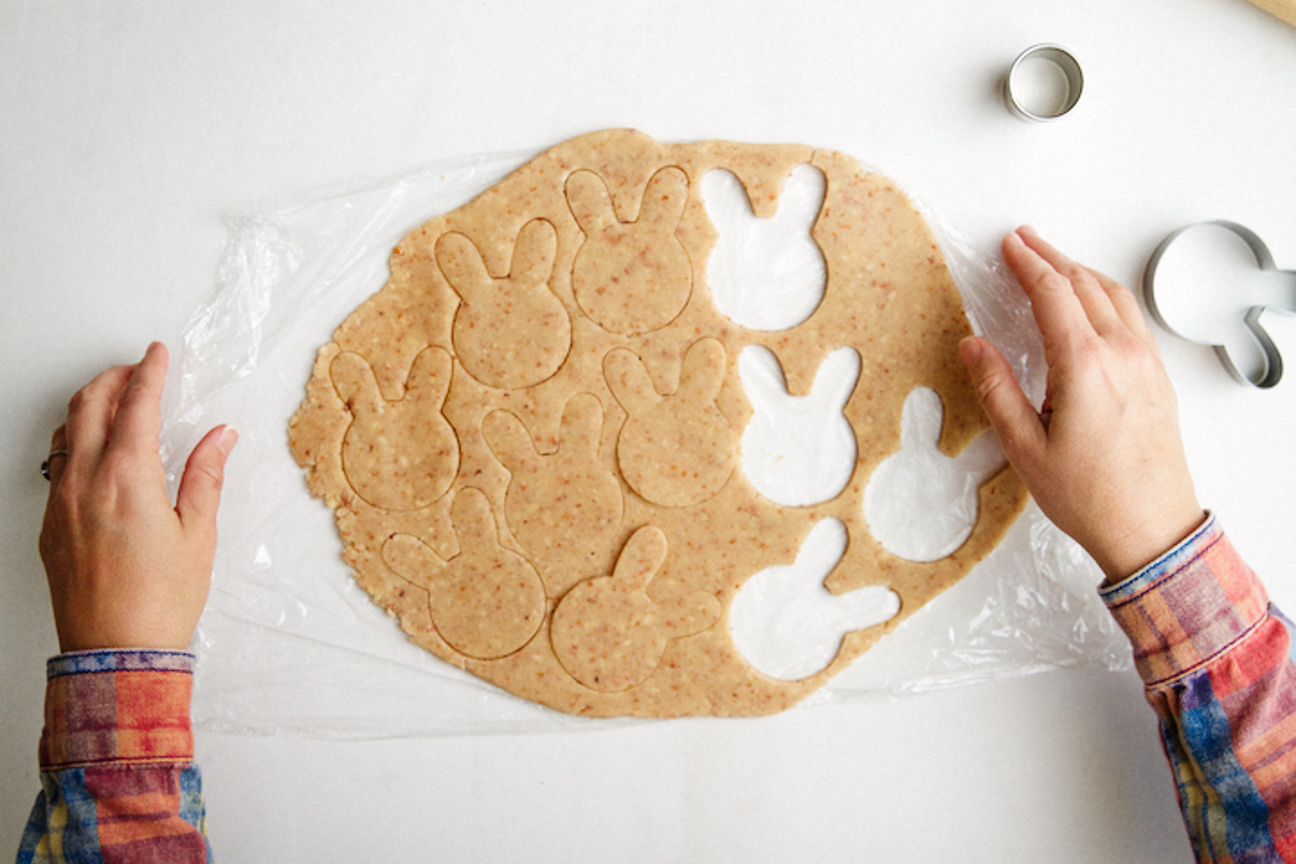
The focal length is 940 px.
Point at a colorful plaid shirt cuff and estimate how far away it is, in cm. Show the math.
Location: (1188, 605)
Opposite edges: (1134, 650), (1241, 560)
Size in pixels = √((1241 - 1134)² + (650 - 560)²) = 140 px
True size ≈ 6.2 cm
Distance = focal length × true size / size in pixels = 940 × 6.2 / 140 = 41.6 cm
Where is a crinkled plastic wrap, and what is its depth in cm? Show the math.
Location: (357, 650)
Opposite edges: (162, 449), (1098, 600)
Size in pixels = √((1098 - 162)² + (600 - 449)²) = 948 px
True size ≈ 47.0 cm
Distance = focal length × true size / size in pixels = 940 × 47.0 / 948 = 46.6 cm
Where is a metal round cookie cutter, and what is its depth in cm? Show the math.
Location: (1034, 76)
Opposite edges: (1007, 105), (1077, 62)
Size in pixels = √((1077 - 1007)² + (105 - 62)²) = 82 px
True size ≈ 4.2 cm
Distance = focal length × true size / size in pixels = 940 × 4.2 / 82 = 48.1 cm
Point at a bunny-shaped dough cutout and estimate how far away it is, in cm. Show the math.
Location: (474, 584)
Opposite edges: (409, 535), (521, 647)
Size in pixels = √((521 - 409)² + (647 - 535)²) = 158 px
True size ≈ 7.7 cm
Distance = focal length × true size / size in pixels = 940 × 7.7 / 158 = 45.8 cm
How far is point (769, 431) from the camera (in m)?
0.465
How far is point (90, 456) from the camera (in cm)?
42.8
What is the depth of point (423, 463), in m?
0.455
